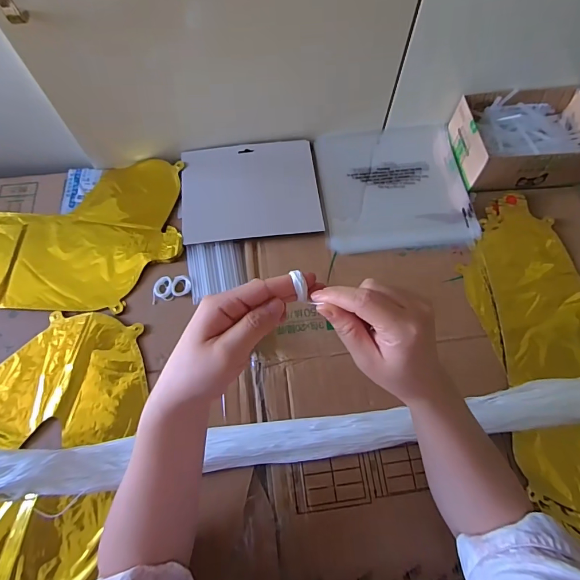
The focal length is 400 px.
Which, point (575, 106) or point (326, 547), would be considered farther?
point (575, 106)

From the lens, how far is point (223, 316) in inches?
10.62

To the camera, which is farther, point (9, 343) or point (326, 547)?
point (9, 343)

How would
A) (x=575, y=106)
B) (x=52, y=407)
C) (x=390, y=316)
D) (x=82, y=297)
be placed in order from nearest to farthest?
(x=390, y=316) → (x=52, y=407) → (x=82, y=297) → (x=575, y=106)

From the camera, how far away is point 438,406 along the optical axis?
0.304m

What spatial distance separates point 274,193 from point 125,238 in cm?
22.2

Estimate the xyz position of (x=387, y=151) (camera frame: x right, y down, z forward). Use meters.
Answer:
(0.154, -0.220, 0.625)

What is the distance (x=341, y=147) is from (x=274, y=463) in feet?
1.538

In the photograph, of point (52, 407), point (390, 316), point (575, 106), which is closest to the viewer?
point (390, 316)

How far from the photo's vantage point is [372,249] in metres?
0.554

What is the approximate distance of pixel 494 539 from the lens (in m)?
0.344

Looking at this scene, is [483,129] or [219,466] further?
[483,129]

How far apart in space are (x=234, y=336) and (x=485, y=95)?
0.562 m

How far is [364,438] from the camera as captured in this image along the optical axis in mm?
444

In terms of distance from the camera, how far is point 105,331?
19.50 inches

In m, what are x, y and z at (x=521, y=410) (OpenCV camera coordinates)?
(0.264, 0.137, 0.450)

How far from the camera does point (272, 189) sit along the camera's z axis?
0.586 m

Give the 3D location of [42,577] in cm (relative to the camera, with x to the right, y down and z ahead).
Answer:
(-25.1, 29.2, 40.2)

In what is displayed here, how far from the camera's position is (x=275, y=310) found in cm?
27.8

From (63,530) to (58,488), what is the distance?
44 millimetres

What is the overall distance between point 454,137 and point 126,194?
50.7 cm

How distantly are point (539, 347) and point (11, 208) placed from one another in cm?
75.6

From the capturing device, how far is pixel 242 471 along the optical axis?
448mm
